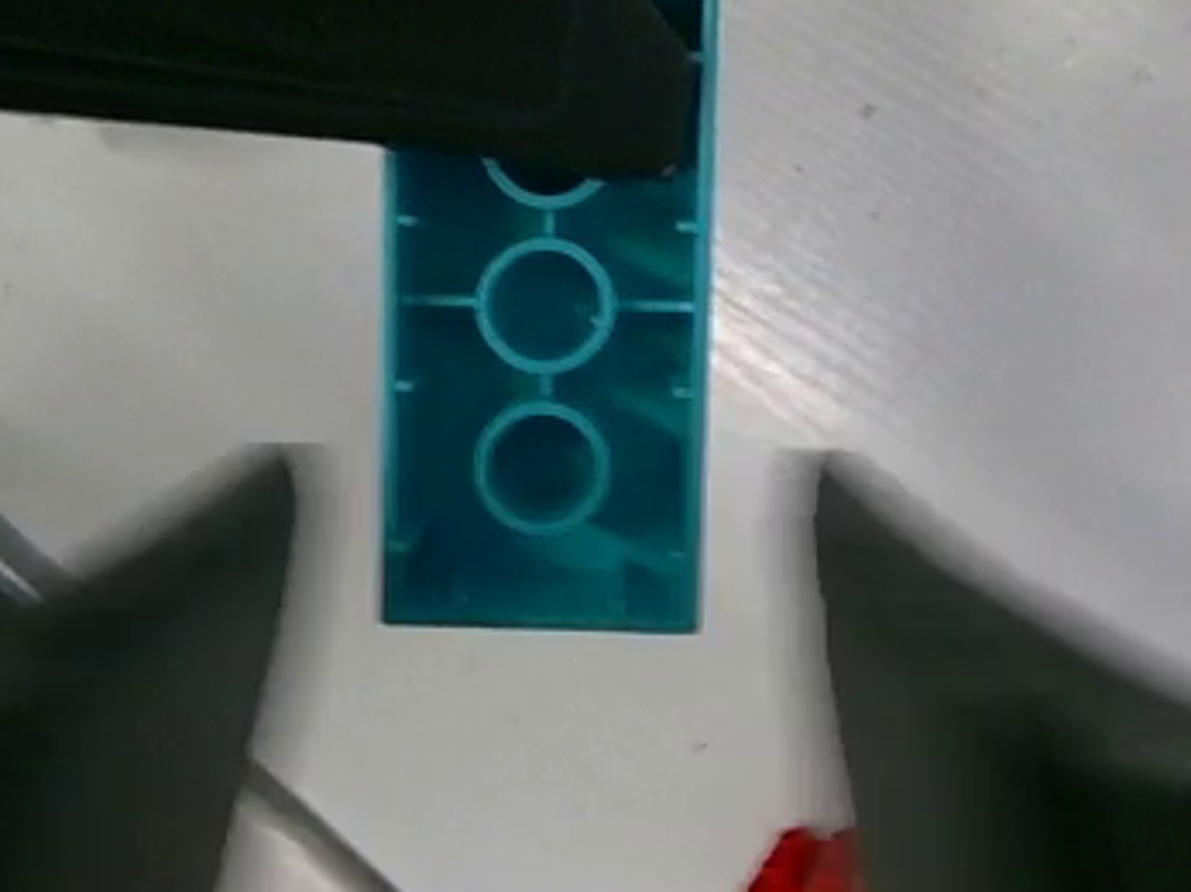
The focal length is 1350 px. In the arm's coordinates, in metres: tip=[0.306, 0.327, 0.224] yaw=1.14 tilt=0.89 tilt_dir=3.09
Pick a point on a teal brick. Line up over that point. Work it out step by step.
Teal brick: at (544, 355)
Going straight down, the gripper lands at: (547, 479)
Offset right in the picture ≈ 0.005 m
Offset up in the picture ≈ 0.015 m
Picture right, in the arm's axes = (cos(yaw), sin(yaw)) = (cos(1.14), sin(1.14)) = (0.418, 0.909)
Picture up, in the arm's axes = (-sin(yaw), cos(yaw)) = (-0.909, 0.418)
Move = offset right · picture right + offset up · picture up = 0.005 · (0.418, 0.909) + 0.015 · (-0.909, 0.418) = (-0.012, 0.011) m
New position = tip + move = (0.306, 0.327) + (-0.012, 0.011) = (0.294, 0.338) m
Length of the move = √((-0.012)² + 0.011²) = 0.016 m
Lined up to begin with (within 0.02 m)? 0.016 < 0.02, so yes
